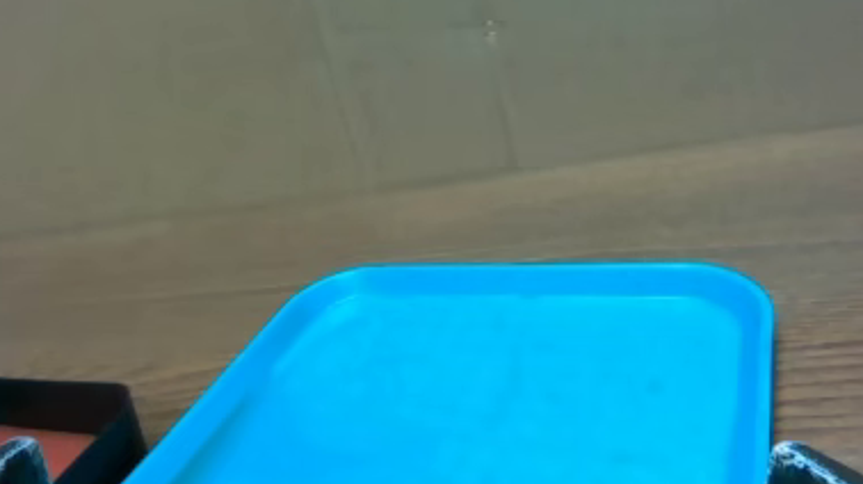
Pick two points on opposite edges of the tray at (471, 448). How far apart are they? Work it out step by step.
Real size ≈ 30.2 cm
Opposite edges: (160, 444), (767, 441)
Apparent size = √((767 - 160)² + (444 - 441)²) = 607 px
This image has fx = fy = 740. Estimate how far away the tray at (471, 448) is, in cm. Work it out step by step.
Distance from the camera = focal length × real size / apparent size = 740 × 30.2 / 607 = 36.8 cm
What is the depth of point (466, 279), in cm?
47.8
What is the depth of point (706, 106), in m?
0.57
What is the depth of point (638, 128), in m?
0.59
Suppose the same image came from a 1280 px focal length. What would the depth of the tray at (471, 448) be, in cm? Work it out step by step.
Distance from the camera = focal length × real size / apparent size = 1280 × 30.2 / 607 = 63.7 cm
